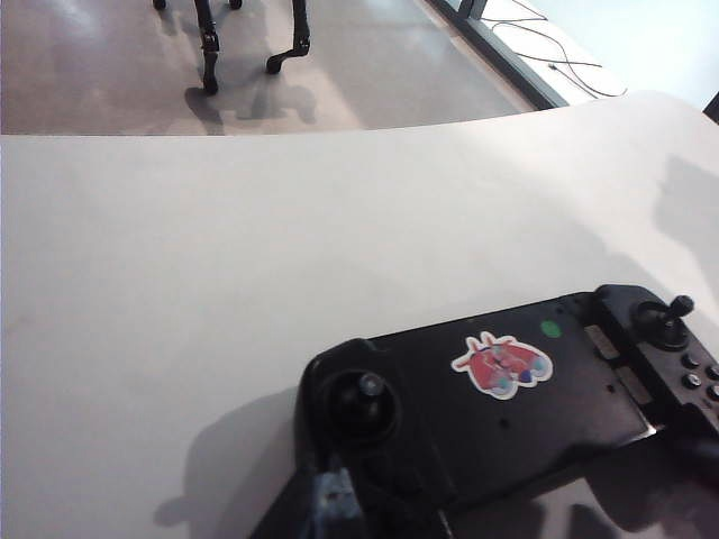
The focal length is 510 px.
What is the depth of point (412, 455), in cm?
20.4
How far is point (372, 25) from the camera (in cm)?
202.7
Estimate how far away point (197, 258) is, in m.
0.285
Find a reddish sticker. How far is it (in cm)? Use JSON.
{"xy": [500, 365], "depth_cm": 25.5}
